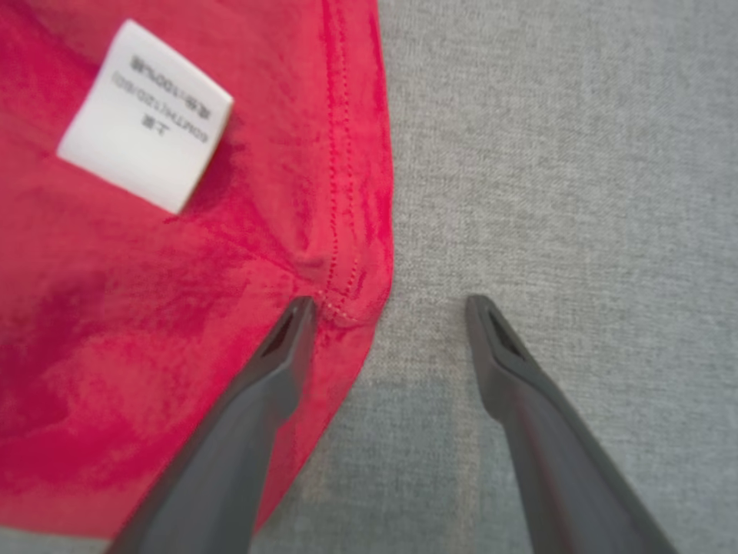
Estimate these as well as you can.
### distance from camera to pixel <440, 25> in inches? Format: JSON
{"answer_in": 4.7}

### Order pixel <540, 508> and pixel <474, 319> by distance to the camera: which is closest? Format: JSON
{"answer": "pixel <540, 508>"}

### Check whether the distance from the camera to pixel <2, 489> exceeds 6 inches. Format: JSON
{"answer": false}

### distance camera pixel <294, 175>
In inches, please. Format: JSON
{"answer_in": 4.0}

